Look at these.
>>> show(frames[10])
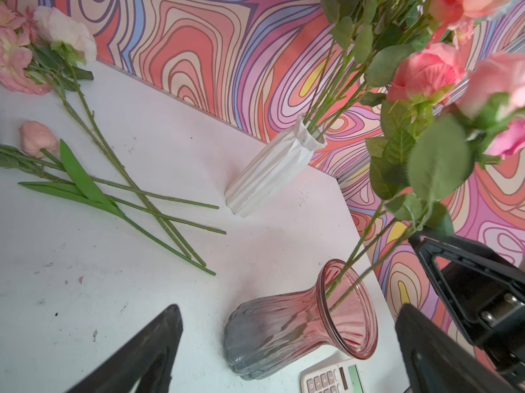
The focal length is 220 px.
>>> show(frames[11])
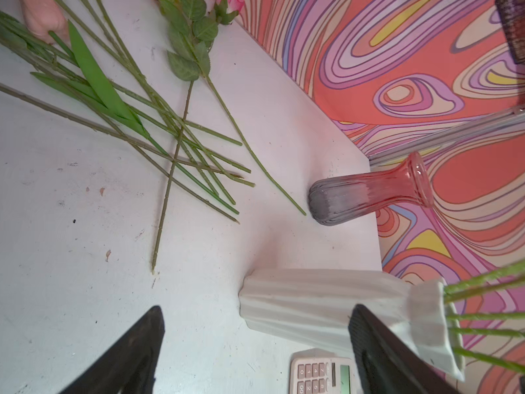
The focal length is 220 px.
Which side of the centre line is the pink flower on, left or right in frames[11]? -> left
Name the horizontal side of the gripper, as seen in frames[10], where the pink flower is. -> right
